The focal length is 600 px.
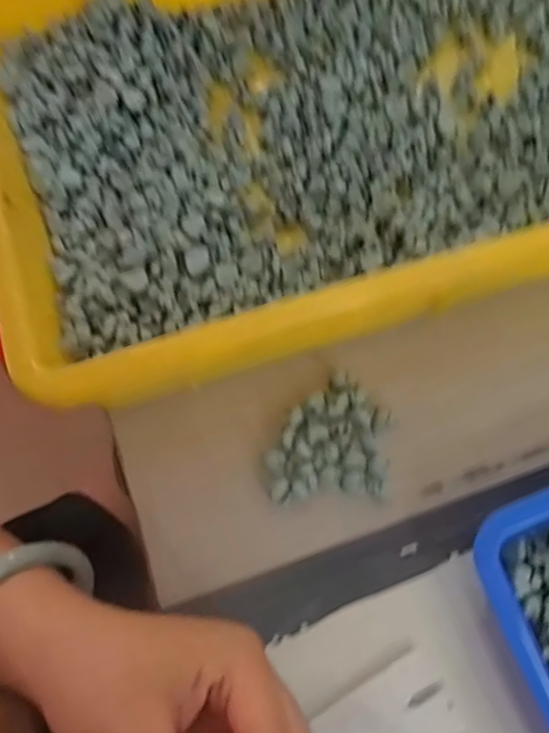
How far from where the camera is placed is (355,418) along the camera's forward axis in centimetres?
28.2

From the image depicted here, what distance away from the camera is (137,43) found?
361 millimetres

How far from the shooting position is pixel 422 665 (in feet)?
0.79

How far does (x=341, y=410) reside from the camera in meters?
0.28

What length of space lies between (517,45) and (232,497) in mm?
300

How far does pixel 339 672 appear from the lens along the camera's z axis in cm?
24.6

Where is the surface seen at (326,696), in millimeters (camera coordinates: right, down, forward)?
(24, 146, 242)

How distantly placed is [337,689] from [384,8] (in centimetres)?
36.1

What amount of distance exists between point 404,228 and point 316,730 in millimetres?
239

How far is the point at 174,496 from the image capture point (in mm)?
286

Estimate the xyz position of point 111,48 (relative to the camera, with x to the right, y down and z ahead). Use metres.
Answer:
(-0.080, -0.159, 0.349)

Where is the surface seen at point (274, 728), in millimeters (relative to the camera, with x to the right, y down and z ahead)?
(1, 124, 189)

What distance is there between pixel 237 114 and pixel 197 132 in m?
0.02

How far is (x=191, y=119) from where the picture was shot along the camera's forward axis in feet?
1.15

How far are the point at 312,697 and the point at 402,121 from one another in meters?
0.29

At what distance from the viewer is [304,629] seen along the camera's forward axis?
0.839 feet

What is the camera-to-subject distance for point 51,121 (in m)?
0.33

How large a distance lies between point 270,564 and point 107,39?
28.6 cm
